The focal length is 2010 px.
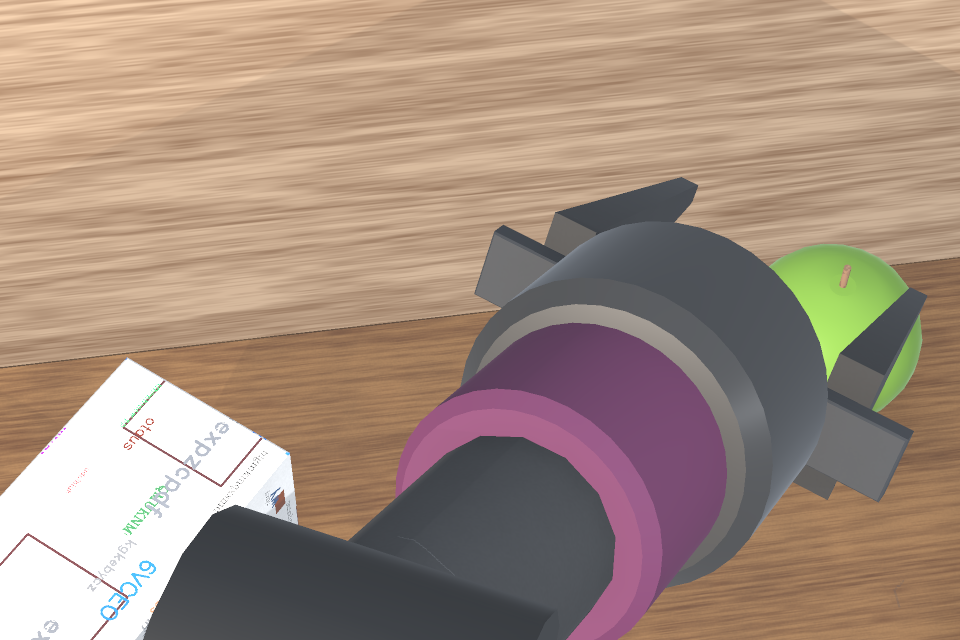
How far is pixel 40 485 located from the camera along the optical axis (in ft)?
2.024

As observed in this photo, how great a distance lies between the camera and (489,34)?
0.871m

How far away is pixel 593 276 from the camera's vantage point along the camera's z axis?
43.1 centimetres

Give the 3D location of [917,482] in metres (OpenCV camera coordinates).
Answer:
(0.155, 0.058, 0.712)

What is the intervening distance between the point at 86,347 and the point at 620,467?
666 millimetres

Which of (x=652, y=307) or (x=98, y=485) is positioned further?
(x=98, y=485)

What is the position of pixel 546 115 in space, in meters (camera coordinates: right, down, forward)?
(0.030, -0.094, 0.921)

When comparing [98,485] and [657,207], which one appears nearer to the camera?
[657,207]

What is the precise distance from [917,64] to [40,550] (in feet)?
1.652

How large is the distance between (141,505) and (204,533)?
28.2 cm

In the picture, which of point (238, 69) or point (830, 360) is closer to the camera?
point (830, 360)

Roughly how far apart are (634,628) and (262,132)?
12.90 inches

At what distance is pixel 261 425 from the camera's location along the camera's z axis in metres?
0.722

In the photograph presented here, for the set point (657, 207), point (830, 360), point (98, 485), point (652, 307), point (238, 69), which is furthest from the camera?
point (238, 69)

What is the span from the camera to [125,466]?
62.1cm

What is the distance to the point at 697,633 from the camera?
2.223 feet

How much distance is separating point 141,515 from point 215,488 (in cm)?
2.4

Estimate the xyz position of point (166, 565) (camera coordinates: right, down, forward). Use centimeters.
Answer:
(-9.4, 7.3, 60.2)

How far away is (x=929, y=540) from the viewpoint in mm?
699

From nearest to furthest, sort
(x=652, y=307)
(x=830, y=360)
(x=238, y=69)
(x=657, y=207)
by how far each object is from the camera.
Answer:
1. (x=652, y=307)
2. (x=657, y=207)
3. (x=830, y=360)
4. (x=238, y=69)

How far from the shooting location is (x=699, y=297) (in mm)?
429

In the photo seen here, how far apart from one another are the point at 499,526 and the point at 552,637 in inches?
1.04

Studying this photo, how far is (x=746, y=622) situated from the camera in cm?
68.0
